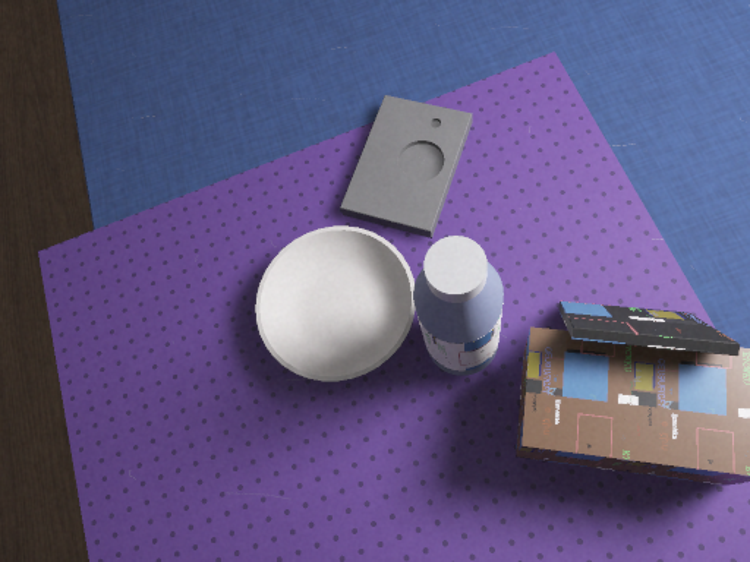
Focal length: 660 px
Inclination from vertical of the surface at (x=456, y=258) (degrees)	90°
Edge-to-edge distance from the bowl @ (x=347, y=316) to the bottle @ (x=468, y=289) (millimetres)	8 millimetres
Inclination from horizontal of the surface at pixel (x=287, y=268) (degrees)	49°
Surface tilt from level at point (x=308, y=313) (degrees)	0°
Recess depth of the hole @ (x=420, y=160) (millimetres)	5 millimetres
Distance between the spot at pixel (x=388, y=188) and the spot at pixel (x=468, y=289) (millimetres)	185 millimetres
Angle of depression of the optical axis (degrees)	68°
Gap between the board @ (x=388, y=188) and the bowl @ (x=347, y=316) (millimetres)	19 millimetres
